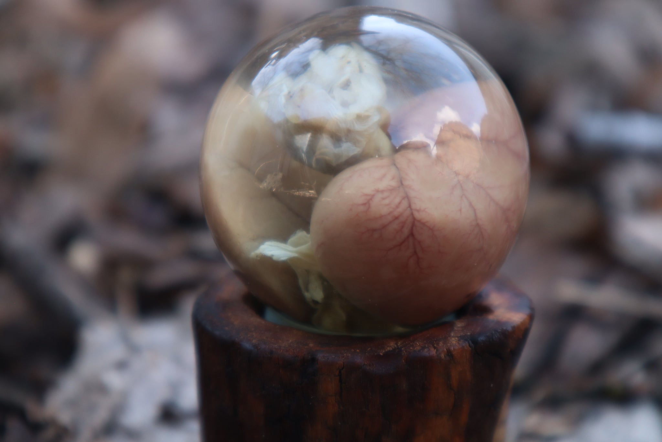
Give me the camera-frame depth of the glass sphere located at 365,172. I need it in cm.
22.7
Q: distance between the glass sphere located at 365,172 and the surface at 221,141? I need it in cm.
4.1
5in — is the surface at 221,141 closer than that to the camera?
Nope.
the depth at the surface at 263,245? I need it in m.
0.242
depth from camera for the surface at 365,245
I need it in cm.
22.9
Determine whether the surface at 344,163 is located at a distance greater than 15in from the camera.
Nope.
